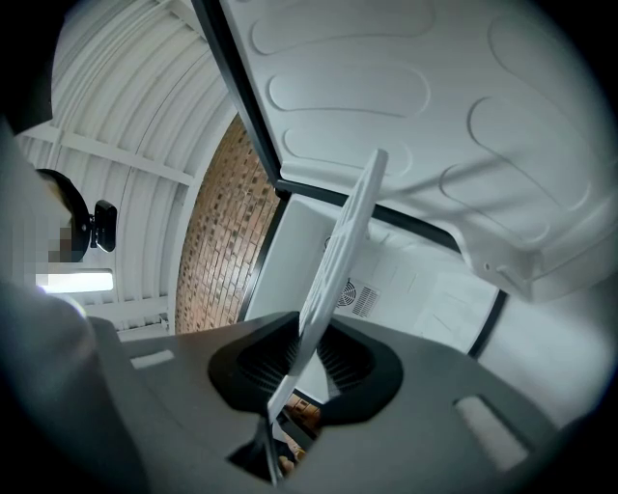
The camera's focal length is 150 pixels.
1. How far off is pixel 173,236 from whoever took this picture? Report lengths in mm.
1350
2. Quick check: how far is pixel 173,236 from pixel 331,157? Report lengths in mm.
2018
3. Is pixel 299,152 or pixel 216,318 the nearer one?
pixel 299,152
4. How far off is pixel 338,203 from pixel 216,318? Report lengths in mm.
1143
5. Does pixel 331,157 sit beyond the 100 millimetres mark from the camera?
Yes.
